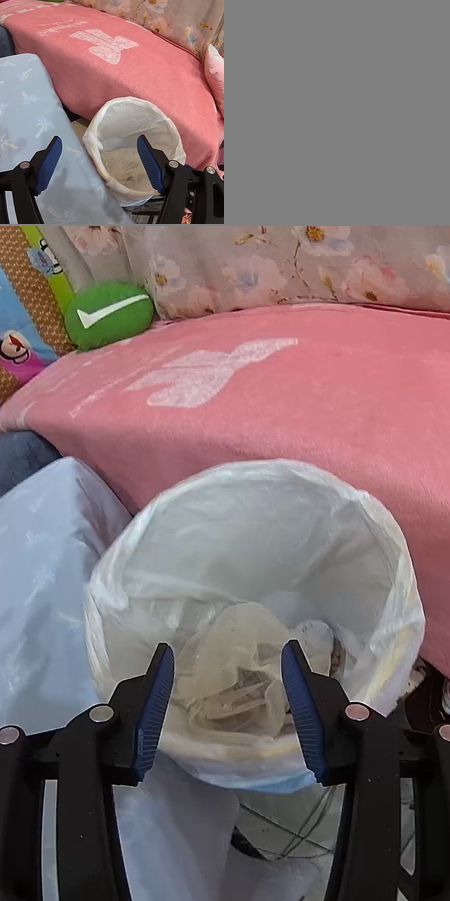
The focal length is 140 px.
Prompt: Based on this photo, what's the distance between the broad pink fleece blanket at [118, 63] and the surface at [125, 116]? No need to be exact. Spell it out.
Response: Sixteen centimetres.

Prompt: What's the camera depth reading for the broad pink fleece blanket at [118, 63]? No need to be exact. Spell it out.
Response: Forty-one centimetres.

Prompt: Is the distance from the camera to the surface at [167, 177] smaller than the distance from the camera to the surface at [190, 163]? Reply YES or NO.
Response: YES.

